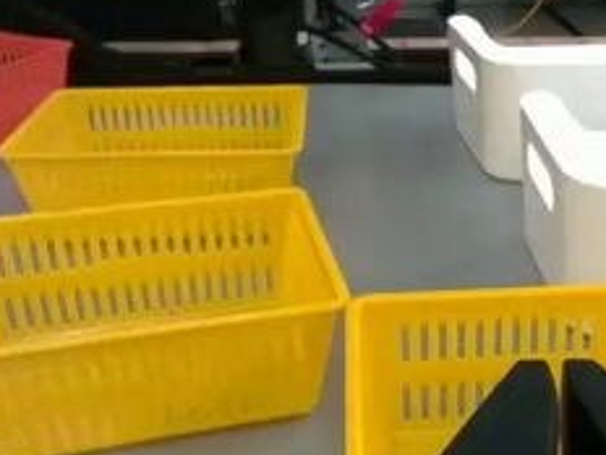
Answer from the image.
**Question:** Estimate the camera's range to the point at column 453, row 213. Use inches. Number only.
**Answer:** 19.8

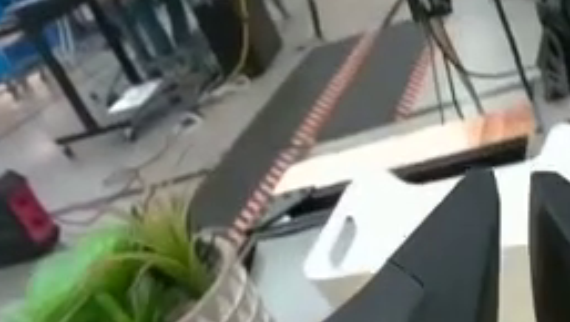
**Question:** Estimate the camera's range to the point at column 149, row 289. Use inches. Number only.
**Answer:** 19.1

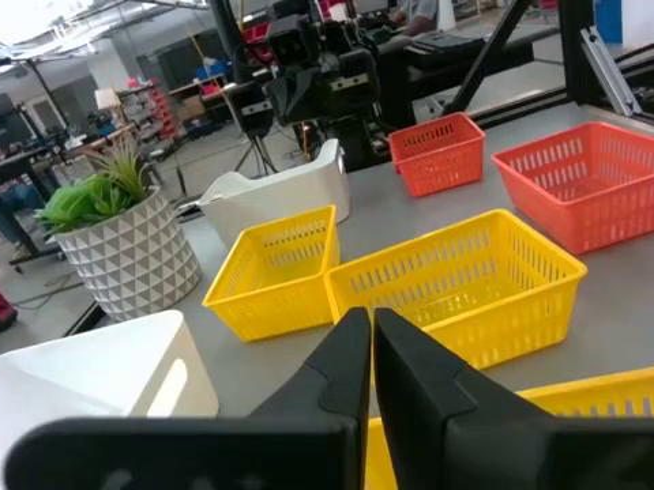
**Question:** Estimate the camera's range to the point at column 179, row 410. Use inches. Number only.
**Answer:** 12.4

